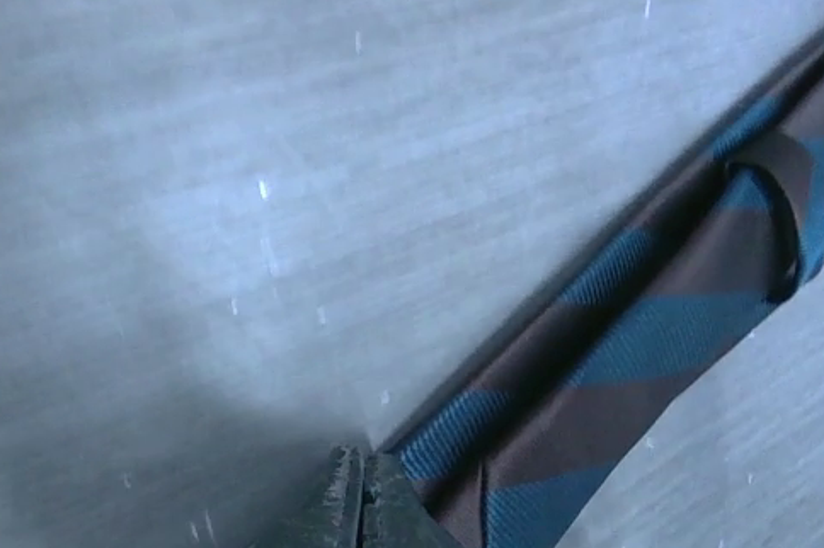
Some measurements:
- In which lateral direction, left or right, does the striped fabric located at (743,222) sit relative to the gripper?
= right
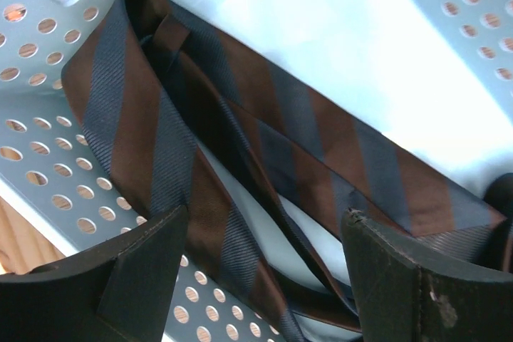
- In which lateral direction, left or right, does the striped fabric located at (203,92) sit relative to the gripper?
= left
